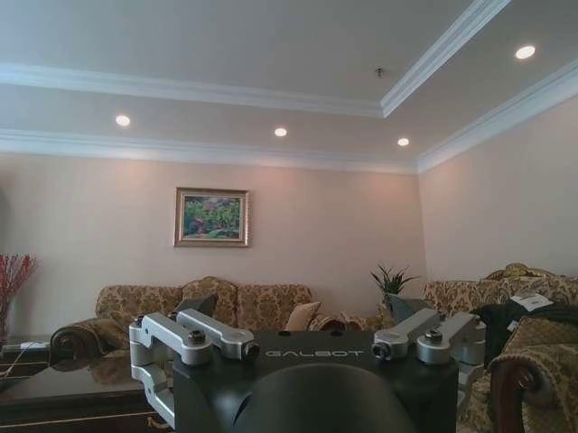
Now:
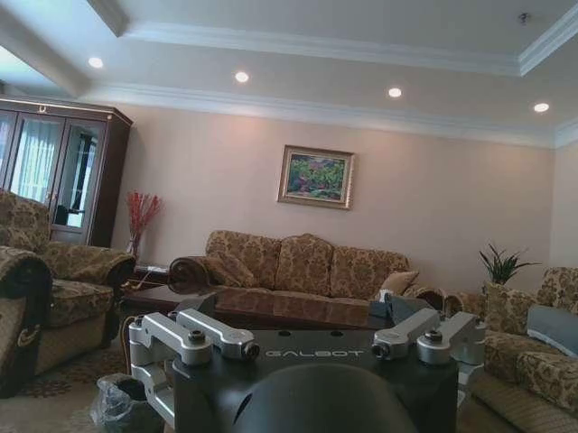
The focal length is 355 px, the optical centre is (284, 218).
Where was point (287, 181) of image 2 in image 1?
[183, 225]
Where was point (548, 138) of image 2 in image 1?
[412, 166]
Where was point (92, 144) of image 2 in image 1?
out of view
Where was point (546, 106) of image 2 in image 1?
[407, 141]
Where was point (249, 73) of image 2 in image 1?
[131, 117]
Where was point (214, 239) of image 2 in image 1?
[105, 297]
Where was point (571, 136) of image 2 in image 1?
[428, 164]
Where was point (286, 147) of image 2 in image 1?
[178, 189]
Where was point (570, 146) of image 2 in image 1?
[428, 173]
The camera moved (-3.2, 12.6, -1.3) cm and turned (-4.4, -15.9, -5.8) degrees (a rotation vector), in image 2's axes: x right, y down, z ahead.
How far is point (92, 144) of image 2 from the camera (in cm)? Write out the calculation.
Same point in image 1: out of view, so can't triangulate
Estimated depth: about 360.7 cm
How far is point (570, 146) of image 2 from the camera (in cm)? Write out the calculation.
Same point in image 1: (428, 173)
Lens distortion: small
Without the rotation = (428, 173) rotated by (4.4, 15.9, 5.8) degrees = (570, 158)
Parallax in y = 158 - 146 = 12 px
Pixels from centre = 158 - 218 = -60 px
Depth = (focal length * move down - pixels from centre * move ahead) / parallax = (355 * 12.6 - (-60) * (-1.3)) / 12 = (4473 - 78) / 12 = 4395 / 12 = 366.2 cm
